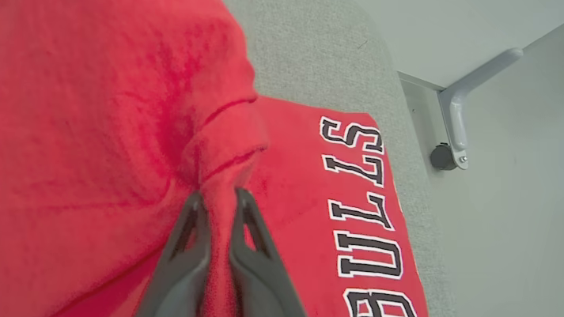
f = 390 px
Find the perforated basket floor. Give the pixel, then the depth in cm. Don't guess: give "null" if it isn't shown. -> null
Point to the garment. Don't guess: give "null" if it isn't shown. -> (77, 124)
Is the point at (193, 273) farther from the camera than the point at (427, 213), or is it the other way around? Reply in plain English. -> Depth comparison of the point at (193, 273) and the point at (427, 213): the farther is the point at (427, 213).
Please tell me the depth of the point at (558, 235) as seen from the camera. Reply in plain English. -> The camera sees the point at (558, 235) at a depth of 133.9 centimeters.
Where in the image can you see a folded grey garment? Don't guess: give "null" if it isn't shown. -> null
